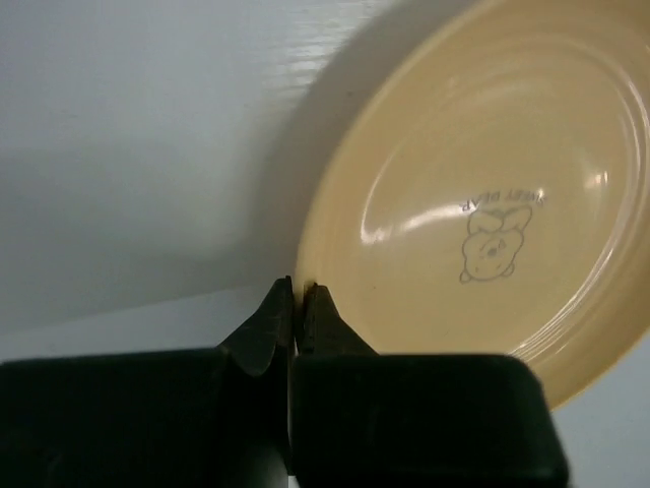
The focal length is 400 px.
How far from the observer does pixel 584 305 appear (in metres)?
0.189

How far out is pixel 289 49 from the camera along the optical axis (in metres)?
0.119

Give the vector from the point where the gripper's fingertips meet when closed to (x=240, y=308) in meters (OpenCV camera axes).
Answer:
(-0.027, 0.006, 0.003)

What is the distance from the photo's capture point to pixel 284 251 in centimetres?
14.5

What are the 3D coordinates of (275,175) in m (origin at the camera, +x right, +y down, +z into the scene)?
(-0.018, -0.023, 0.132)

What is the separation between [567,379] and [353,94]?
175 millimetres

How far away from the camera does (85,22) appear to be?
10.5 cm

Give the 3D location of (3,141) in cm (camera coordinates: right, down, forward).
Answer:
(-9.1, -2.9, 11.0)

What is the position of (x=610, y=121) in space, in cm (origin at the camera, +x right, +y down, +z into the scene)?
(10.8, -4.7, 15.1)

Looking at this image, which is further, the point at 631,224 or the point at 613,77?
the point at 631,224

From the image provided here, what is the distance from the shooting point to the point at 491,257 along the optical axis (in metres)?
0.163

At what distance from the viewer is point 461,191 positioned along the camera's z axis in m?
0.147

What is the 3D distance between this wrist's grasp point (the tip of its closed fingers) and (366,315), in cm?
2.5

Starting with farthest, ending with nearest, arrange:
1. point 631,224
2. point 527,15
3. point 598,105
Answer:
1. point 631,224
2. point 598,105
3. point 527,15

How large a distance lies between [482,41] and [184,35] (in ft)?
0.300

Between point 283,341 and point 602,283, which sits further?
point 602,283

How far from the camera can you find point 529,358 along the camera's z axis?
0.193 m

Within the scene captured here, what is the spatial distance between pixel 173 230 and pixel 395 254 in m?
0.080

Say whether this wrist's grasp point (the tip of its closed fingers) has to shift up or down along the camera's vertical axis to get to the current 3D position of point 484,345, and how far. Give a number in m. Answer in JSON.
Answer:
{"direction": "down", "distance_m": 0.028}

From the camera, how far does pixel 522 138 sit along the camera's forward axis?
0.475 feet

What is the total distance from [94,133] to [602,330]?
0.752ft

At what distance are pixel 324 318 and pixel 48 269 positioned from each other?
92 millimetres

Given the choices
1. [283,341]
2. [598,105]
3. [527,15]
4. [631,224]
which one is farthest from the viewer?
[631,224]

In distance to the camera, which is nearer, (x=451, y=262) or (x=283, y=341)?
(x=283, y=341)

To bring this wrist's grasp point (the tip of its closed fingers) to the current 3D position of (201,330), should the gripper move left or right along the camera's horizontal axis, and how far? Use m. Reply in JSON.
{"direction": "left", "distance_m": 0.042}

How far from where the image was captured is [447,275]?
0.525ft

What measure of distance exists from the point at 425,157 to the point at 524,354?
0.381 ft
